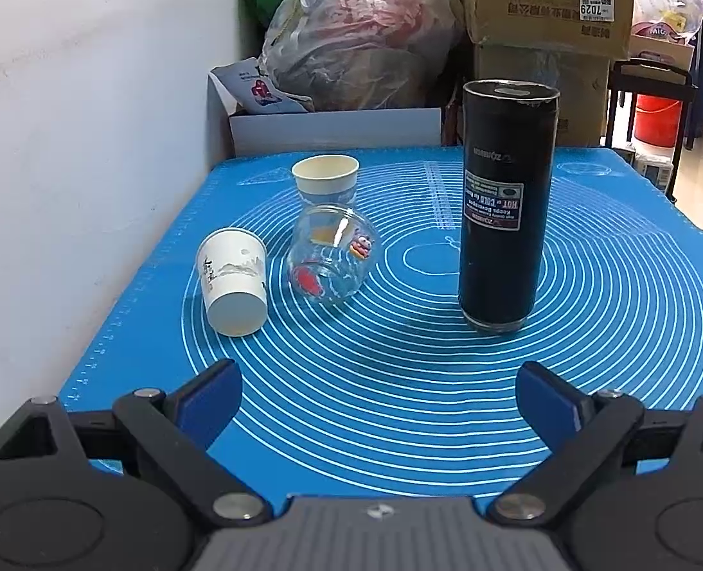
Of the two, the spot at pixel (281,385) and the spot at pixel (286,177), the one nearest the camera is the spot at pixel (281,385).
From the viewpoint of this photo, the spot at pixel (313,446) is 31cm away.
Of the spot at pixel (316,184) and the spot at pixel (389,0), the one nearer the lens is the spot at pixel (316,184).
Looking through the camera, the spot at pixel (200,181) is about 74cm away.
A straight line from the spot at pixel (642,381) to the spot at pixel (281,385) would be 28cm long.
The spot at pixel (642,381) appears at a camera distance of 32cm.
